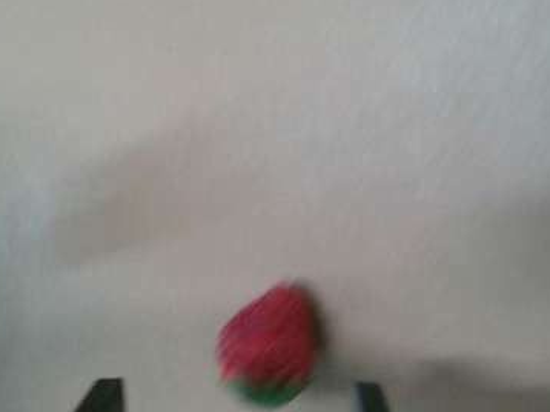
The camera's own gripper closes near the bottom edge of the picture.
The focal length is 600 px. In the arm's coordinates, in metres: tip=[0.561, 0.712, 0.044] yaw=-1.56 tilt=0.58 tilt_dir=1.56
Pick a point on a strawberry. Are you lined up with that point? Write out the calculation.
Strawberry: pixel (268, 343)
Where the gripper would land: (271, 389)
Error right in the picture ≈ -0.002 m
Error up in the picture ≈ 0.013 m
Picture right, in the arm's axes = (cos(yaw), sin(yaw)) = (cos(-1.56), sin(-1.56)) = (0.011, -1.000)
Picture up, in the arm's axes = (-sin(yaw), cos(yaw)) = (1.000, 0.011)
Move = error right × picture right + error up × picture up = -0.002 × (0.011, -1.000) + 0.013 × (1.000, 0.011) = (0.013, 0.002) m
Target = tip + move = (0.561, 0.712) + (0.013, 0.002) = (0.574, 0.714) m
Distance to move = √(0.013² + 0.002²) = 0.013 m
Lined up (within 0.02 m)? 0.013 < 0.02, so yes
